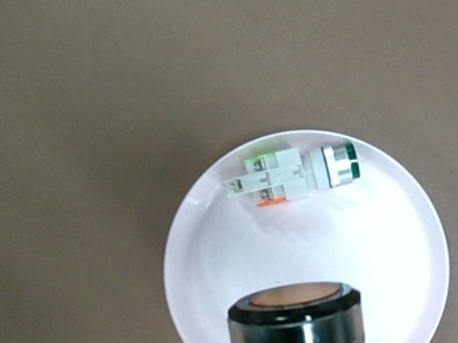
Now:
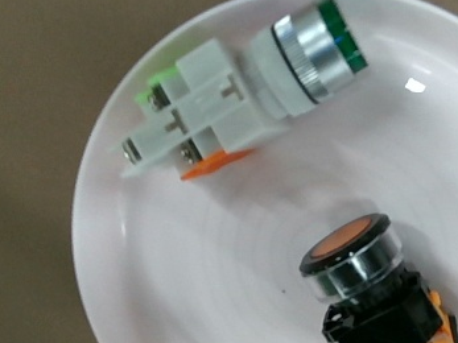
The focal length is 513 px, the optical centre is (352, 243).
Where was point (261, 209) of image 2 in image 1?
[279, 233]
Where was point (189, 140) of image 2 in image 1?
[269, 188]
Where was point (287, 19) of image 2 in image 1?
[330, 148]
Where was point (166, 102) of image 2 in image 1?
[264, 168]
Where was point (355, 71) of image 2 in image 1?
[353, 179]
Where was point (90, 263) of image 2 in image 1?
[175, 237]
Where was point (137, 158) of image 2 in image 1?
[240, 190]
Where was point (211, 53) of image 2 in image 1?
[295, 153]
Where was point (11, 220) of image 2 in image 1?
[122, 201]
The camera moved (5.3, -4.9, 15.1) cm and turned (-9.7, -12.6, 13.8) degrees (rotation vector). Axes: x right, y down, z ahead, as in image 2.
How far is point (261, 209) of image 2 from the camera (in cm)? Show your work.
Match in image 1: (279, 233)
Lens distortion: small
With the camera's turn undone = (279, 233) rotated by (9.7, 12.6, -13.8) degrees = (380, 150)
Shift in x = 380 − 261 = 119 px
Pixels from centre = 380 − 352 = 28 px
Depth = (focal length × move right − pixels from centre × move ahead) / shift = (513 × 5.3 − 28 × 15.1) / 119 = (2718.9 − 422.8) / 119 = 2296.1 / 119 = 19.3 cm
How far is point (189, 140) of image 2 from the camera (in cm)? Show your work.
Match in image 1: (269, 188)
Lens distortion: small
With the camera's turn undone = (269, 188) rotated by (9.7, 12.6, -13.8) degrees = (359, 108)
Shift in x = 359 − 189 = 170 px
Pixels from centre = 359 − 352 = 7 px
Depth = (focal length × move right − pixels from centre × move ahead) / shift = (513 × 5.3 − 7 × 15.1) / 170 = (2718.9 − 105.7) / 170 = 2613.2 / 170 = 15.4 cm
